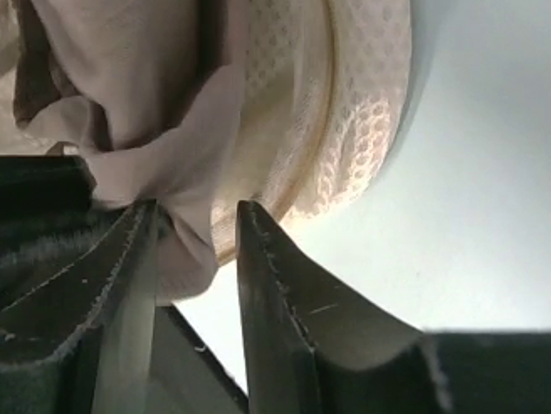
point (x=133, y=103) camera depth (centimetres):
15.0
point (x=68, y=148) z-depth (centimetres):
17.4
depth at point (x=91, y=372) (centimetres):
7.1
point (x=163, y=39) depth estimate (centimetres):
15.0
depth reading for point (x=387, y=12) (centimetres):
16.5
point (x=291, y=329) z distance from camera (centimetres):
8.0
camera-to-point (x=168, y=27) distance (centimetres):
15.0
